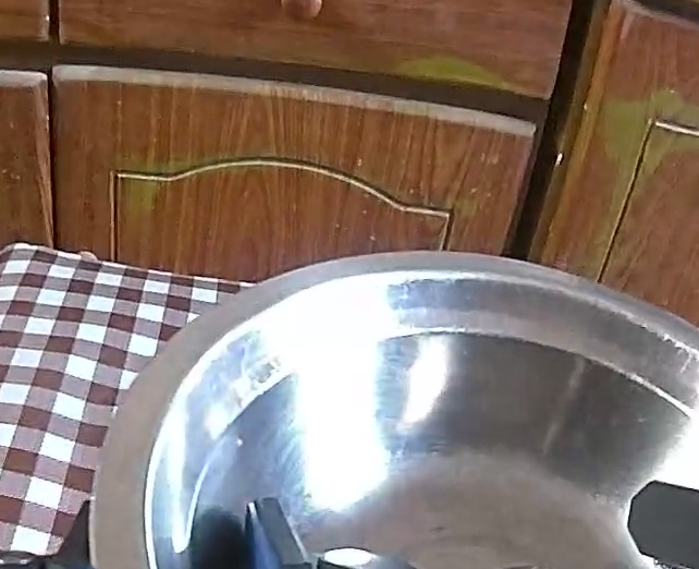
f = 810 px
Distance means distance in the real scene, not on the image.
The vector from the spot at (x=597, y=535) to the spot at (x=650, y=557) has a length of 1.8 centimeters.
The vector from the spot at (x=614, y=20) to the spot at (x=633, y=198) has a length of 14.1 centimeters.
The vector from the spot at (x=131, y=344) to the spot at (x=677, y=165) has a length of 42.4 centimeters.
Depth comparison of the spot at (x=633, y=198) and the spot at (x=131, y=344): the farther is the spot at (x=633, y=198).
The estimated depth of the spot at (x=677, y=165) from the camera is 58.6 centimeters.
As far as I can tell, the spot at (x=143, y=55) is 55.1 centimeters from the camera.
The distance between the lens and the spot at (x=597, y=535) is 18.5 centimeters.
